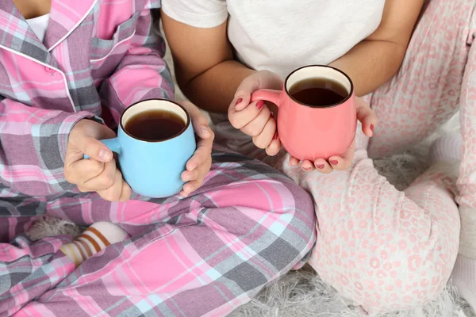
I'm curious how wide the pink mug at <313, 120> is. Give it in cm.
10.4 centimetres
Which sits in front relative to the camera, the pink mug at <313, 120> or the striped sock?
The pink mug
